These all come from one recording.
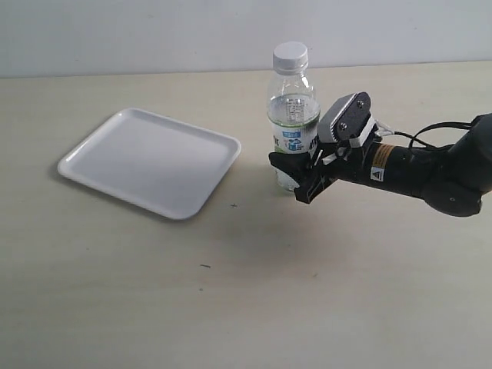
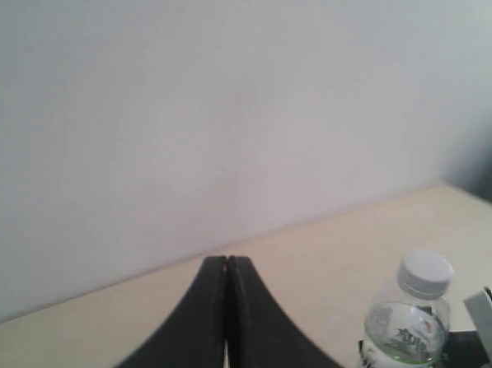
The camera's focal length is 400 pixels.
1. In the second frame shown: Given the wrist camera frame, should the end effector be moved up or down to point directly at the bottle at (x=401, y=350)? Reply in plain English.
The gripper, to aim squarely at the bottle at (x=401, y=350), must move in the image down.
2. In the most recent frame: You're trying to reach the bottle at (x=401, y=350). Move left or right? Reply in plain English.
The bottle at (x=401, y=350) lies to the gripper's right.
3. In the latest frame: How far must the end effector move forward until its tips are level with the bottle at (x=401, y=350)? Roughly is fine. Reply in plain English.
Ignoring sideways offset, the bottle at (x=401, y=350) is ahead of the fingertips along the gripper's axis by 0.19 m.
